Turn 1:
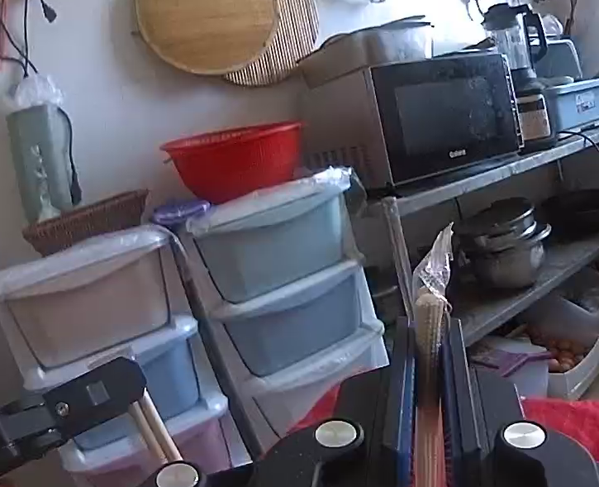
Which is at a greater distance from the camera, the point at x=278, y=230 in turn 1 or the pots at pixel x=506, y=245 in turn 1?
pots at pixel x=506, y=245 in turn 1
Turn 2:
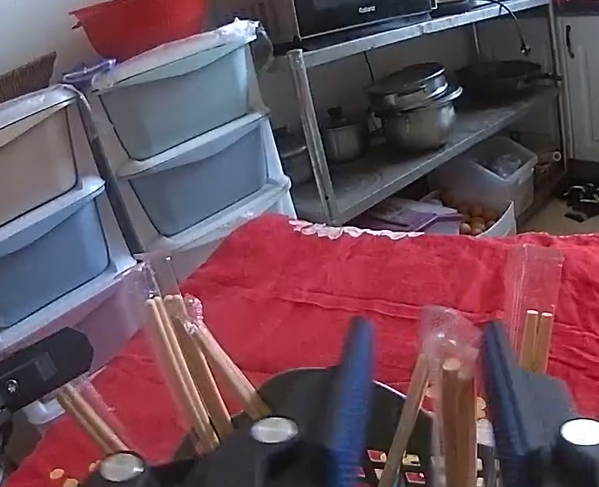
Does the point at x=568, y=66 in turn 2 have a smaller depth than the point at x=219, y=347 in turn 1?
no
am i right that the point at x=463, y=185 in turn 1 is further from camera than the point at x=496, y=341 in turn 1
no
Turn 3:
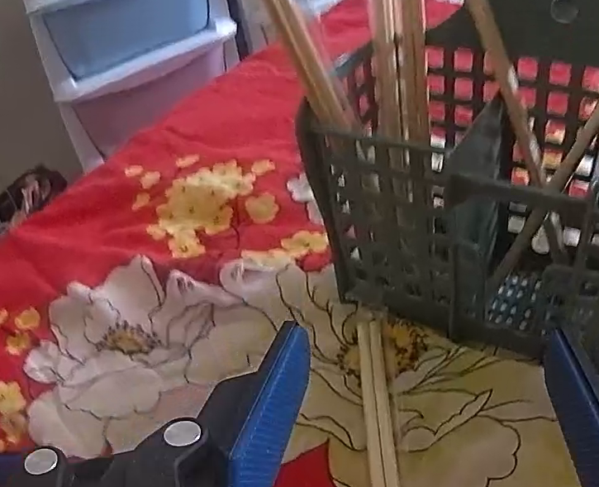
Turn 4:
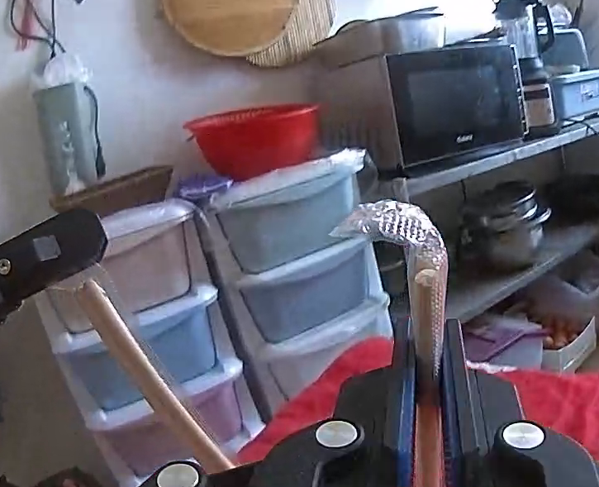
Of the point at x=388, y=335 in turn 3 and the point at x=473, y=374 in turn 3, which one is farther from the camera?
point at x=388, y=335 in turn 3
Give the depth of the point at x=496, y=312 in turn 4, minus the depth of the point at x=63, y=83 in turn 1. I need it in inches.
14.4
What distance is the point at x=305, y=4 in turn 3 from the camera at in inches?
7.0
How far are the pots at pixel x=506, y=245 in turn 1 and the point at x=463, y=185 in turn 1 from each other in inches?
10.2
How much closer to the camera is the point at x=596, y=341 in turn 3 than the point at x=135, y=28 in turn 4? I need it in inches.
37.5
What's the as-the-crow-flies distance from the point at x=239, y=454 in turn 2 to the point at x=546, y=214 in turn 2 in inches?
71.3
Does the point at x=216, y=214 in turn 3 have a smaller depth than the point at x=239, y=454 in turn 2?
no
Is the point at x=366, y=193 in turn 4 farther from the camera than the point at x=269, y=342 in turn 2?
yes
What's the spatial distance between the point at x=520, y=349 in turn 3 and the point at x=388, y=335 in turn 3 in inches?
2.4
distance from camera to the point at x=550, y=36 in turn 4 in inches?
51.2
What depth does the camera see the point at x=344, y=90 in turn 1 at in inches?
43.1
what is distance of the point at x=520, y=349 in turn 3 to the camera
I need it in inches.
7.9
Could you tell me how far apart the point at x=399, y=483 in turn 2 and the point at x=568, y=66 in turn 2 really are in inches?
72.8
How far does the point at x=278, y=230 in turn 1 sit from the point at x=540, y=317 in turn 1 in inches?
36.1
